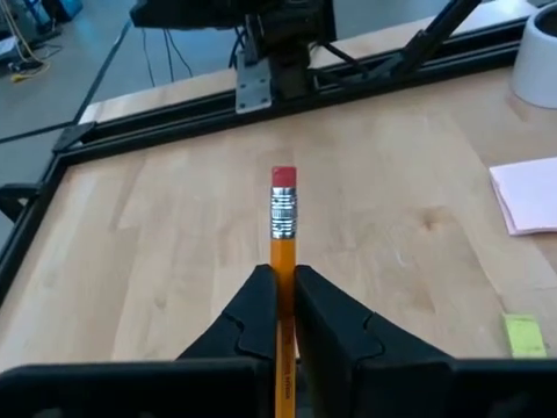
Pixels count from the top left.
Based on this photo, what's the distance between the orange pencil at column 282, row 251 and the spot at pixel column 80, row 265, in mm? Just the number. 383
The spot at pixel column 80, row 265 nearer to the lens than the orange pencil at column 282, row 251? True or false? False
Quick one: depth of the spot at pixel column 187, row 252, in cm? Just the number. 39
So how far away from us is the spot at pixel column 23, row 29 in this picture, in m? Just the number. 3.42
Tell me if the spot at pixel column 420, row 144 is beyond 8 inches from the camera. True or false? True
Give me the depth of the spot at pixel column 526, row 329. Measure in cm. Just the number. 27
